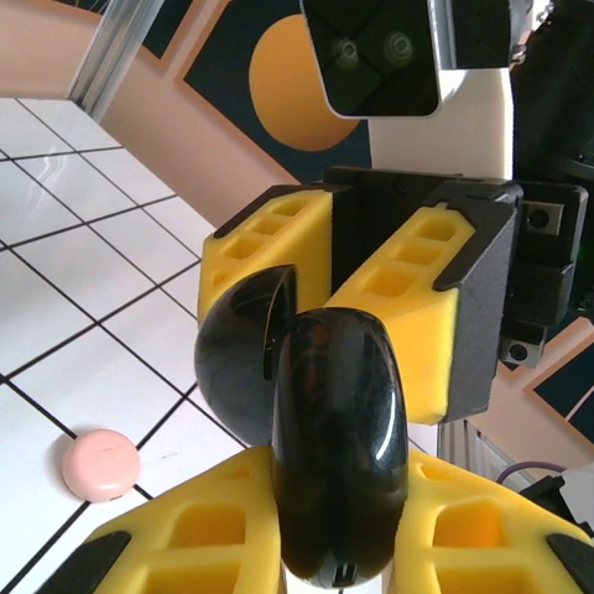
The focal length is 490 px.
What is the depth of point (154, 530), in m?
0.064
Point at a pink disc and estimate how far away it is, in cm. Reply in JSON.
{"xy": [99, 464], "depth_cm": 31.8}
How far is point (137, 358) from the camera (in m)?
0.432
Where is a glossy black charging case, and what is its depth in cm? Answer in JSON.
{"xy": [333, 458], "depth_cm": 6.4}
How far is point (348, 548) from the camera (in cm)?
6.6
